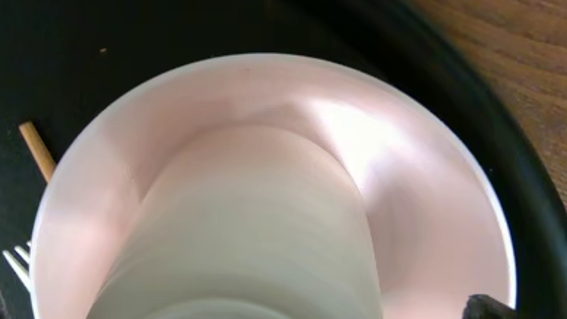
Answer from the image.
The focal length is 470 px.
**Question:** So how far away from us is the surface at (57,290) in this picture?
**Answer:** 12.4 centimetres.

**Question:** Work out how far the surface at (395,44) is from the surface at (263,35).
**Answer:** 4.1 centimetres.

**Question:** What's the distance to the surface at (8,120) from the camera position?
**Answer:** 15.6 centimetres.

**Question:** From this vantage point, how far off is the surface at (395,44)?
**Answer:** 14.9 centimetres.

